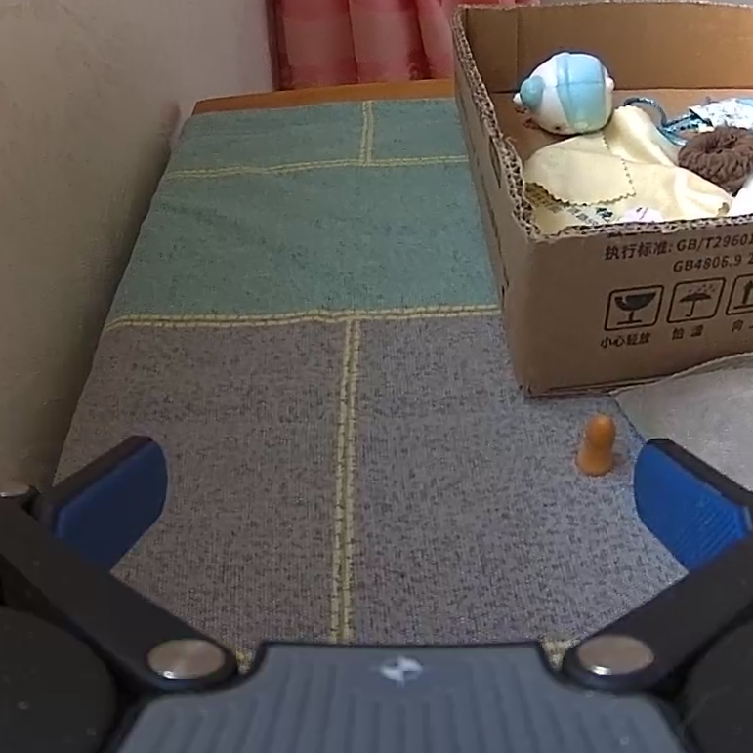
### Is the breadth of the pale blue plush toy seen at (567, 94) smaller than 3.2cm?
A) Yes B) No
B

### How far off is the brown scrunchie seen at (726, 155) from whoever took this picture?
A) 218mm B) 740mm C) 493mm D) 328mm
D

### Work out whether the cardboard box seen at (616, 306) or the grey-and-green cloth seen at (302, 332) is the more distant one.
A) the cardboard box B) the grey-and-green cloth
B

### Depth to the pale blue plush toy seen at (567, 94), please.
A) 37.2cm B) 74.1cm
A

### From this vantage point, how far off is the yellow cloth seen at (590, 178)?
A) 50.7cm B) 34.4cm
B

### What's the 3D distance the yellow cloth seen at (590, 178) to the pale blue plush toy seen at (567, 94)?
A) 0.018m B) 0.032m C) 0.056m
C

